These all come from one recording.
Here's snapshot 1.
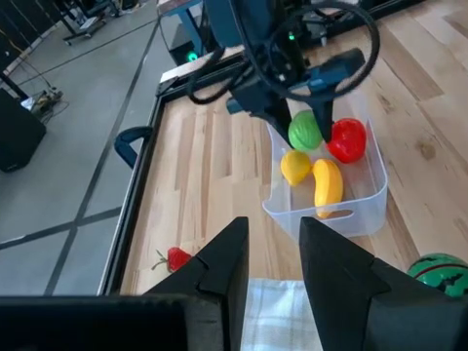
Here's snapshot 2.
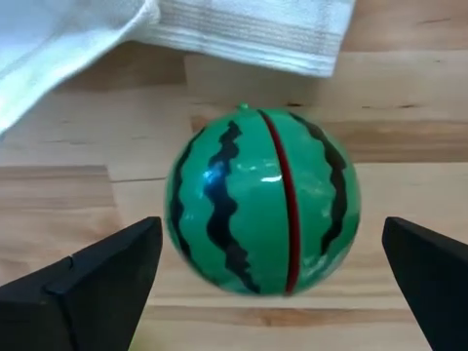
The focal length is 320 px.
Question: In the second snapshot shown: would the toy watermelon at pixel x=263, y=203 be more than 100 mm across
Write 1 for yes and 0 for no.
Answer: 0

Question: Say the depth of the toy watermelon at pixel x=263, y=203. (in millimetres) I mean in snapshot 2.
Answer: It's about 79 mm away.

